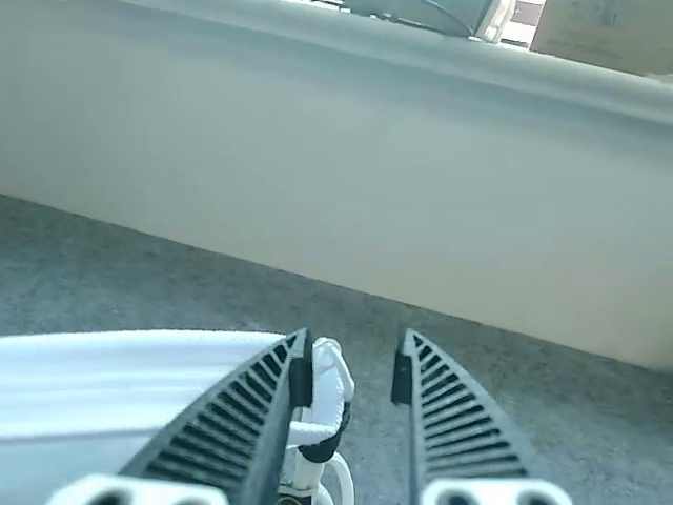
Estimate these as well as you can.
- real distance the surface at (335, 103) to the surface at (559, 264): 27.8 cm.
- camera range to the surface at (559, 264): 48.6 cm.
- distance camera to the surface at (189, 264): 51.9 cm.
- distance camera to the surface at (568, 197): 45.7 cm.
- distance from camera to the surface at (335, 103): 45.8 cm.
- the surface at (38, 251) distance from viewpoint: 48.8 cm.
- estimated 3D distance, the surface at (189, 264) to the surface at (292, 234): 11.7 cm.
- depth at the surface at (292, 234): 52.6 cm.
